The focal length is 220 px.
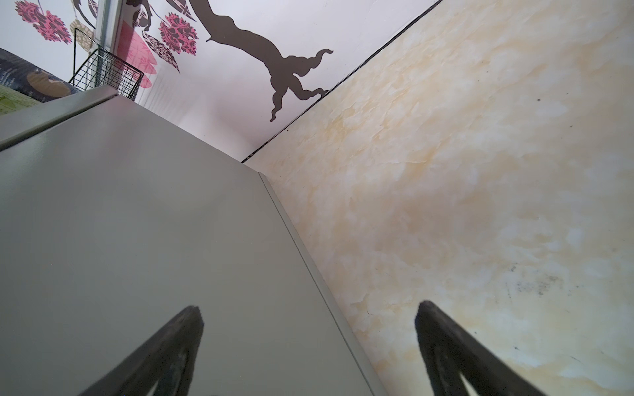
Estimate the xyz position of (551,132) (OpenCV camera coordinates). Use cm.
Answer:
(21.7, -4.6, 19.7)

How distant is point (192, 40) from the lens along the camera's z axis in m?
0.507

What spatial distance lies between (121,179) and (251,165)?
486 mm

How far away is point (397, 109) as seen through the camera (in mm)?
345

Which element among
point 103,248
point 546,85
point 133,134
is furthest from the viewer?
point 133,134

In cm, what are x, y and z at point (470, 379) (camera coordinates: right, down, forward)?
(4.8, 5.3, 6.6)

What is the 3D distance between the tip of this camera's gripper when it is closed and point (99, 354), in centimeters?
10.4

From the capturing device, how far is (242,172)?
497 mm

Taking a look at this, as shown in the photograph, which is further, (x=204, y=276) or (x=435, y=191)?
(x=435, y=191)

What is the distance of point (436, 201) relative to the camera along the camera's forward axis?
0.247 m

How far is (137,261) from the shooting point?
0.535ft

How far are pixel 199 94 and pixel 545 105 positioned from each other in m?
0.688

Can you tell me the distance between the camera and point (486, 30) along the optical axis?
28.5 centimetres

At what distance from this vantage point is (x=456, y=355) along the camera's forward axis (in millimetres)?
71

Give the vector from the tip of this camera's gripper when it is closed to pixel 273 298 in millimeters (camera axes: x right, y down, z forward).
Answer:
(-34, 55, 131)

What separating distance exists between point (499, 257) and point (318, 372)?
0.585 ft

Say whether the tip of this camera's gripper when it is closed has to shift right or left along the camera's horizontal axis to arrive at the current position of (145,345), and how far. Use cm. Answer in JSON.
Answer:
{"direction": "left", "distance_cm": 5.0}

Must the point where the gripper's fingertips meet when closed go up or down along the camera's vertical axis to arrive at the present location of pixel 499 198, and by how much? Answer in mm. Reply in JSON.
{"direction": "up", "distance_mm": 42}

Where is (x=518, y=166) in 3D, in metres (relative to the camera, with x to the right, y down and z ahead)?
(0.195, -0.019, 0.205)

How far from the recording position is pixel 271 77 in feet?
1.853

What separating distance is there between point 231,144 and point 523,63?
28.22 inches

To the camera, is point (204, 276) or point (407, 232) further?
point (407, 232)

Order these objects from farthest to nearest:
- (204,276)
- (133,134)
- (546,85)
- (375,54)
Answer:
1. (375,54)
2. (133,134)
3. (546,85)
4. (204,276)

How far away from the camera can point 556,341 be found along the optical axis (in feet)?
0.500

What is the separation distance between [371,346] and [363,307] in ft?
0.117

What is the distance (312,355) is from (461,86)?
0.331 m

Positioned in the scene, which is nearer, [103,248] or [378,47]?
[103,248]
